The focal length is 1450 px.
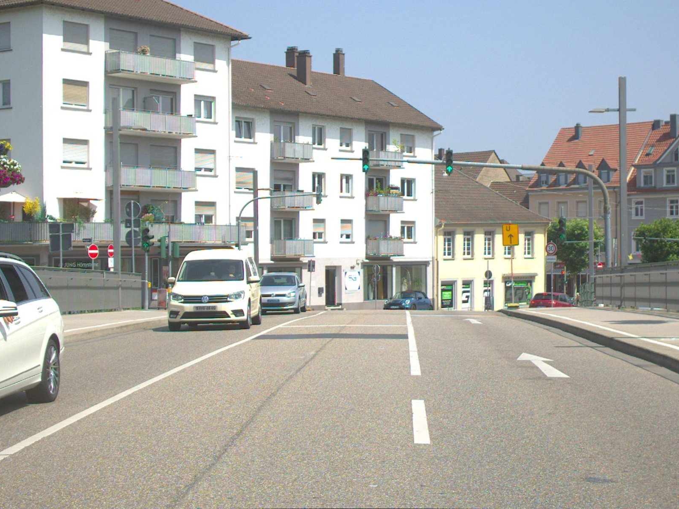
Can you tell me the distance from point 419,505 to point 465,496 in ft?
1.64

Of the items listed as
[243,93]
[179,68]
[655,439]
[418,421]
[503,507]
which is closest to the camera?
[503,507]

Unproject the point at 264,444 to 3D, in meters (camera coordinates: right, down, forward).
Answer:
(-0.56, 1.41, 10.84)

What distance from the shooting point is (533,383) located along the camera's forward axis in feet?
53.1

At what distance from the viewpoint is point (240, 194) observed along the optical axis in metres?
79.9

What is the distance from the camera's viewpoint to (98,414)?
13.0 meters

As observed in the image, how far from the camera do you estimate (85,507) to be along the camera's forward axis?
8.32 m

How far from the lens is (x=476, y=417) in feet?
41.7

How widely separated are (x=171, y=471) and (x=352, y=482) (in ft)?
4.05

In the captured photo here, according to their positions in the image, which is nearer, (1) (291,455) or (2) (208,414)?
(1) (291,455)

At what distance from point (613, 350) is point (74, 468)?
46.6ft

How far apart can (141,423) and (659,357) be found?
1015 cm

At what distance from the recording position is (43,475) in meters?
9.46

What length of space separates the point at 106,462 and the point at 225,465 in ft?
2.87

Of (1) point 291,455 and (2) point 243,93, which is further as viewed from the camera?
(2) point 243,93

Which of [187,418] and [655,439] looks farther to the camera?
[187,418]

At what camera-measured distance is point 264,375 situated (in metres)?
17.1

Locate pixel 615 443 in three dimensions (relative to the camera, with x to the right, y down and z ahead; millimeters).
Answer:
(2083, 1422, 10963)

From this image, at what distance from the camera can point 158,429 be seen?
1173 centimetres

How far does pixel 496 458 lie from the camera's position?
10.1 meters

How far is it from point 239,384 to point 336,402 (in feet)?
7.77

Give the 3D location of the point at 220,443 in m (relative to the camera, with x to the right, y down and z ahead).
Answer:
(-0.89, 1.40, 10.81)

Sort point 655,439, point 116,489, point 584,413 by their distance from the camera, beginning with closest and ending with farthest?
point 116,489, point 655,439, point 584,413
